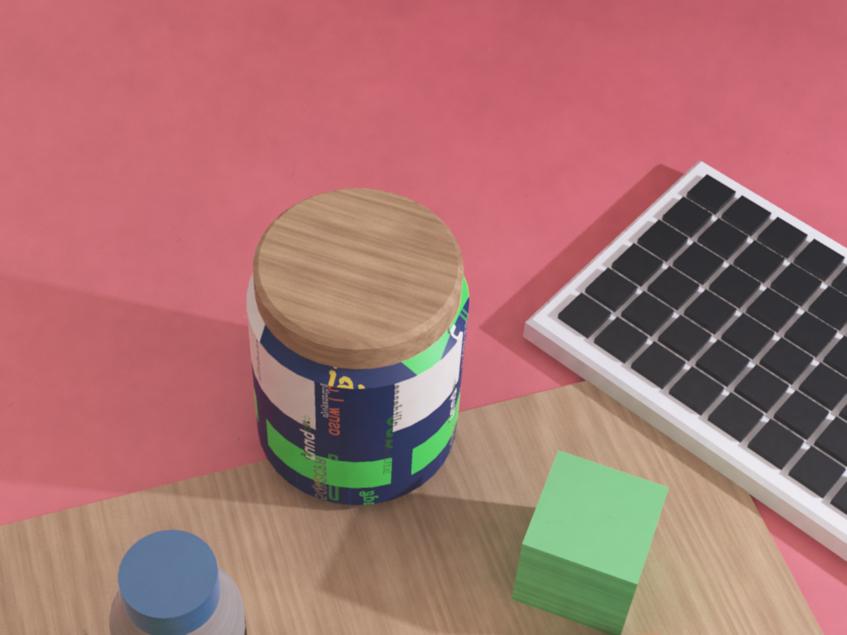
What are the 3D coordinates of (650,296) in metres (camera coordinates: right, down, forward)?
(0.096, -0.009, 0.613)

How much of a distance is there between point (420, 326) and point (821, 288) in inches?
8.72

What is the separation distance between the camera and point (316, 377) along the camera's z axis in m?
0.49

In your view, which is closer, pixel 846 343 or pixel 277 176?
pixel 846 343

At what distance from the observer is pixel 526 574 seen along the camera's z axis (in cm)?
52.1

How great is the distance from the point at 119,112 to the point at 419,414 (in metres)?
0.26

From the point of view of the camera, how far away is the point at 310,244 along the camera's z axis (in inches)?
19.91

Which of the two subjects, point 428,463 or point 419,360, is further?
point 428,463

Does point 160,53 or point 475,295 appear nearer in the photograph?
point 475,295

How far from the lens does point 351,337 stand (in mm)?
481

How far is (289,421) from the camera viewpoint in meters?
0.52

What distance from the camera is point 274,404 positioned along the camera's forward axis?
1.717ft

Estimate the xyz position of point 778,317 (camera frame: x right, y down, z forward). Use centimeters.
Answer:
(14.9, 0.0, 60.9)

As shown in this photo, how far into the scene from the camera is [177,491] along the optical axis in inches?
22.11

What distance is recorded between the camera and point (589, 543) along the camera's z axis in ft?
1.66

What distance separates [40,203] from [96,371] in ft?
0.33

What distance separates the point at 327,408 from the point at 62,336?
15.9cm

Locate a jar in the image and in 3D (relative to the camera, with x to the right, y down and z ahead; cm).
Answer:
[357,344], at (-2.2, 0.9, 48.1)
